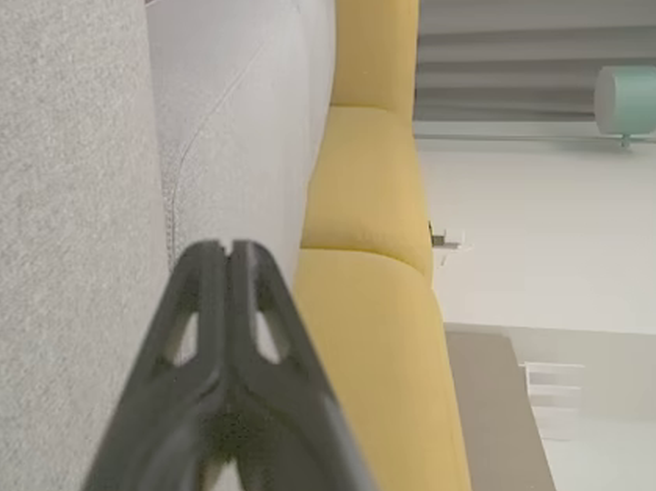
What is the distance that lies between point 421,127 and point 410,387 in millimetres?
2542

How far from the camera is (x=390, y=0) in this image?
277.6 centimetres

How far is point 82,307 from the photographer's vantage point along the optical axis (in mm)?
275

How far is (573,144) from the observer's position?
353.5 centimetres

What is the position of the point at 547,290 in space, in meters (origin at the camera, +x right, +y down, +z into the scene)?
(0.614, 0.124, 2.290)

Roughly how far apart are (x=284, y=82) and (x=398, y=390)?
1.810 feet

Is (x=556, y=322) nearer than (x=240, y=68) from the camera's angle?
No

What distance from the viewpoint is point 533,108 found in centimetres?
378.6

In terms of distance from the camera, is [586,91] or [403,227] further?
[586,91]

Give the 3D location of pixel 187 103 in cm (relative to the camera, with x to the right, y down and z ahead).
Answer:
(-13.7, -13.8, 72.6)

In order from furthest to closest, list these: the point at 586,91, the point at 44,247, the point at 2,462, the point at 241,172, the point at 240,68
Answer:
the point at 586,91 → the point at 240,68 → the point at 241,172 → the point at 44,247 → the point at 2,462

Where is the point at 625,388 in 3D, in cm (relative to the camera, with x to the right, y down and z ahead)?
(77.3, 37.5, 214.7)

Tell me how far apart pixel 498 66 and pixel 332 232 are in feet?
7.062

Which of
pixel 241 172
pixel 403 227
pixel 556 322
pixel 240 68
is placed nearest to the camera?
pixel 241 172

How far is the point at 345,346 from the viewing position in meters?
1.434

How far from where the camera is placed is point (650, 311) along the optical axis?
219.1 cm

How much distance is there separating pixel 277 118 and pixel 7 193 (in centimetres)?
89.3

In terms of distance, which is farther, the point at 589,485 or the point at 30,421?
the point at 589,485

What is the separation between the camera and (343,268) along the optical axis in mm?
1723

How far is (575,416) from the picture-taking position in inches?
83.56

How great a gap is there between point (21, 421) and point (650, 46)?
12.685 ft

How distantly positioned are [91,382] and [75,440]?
0.022 metres

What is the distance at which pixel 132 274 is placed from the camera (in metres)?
0.340
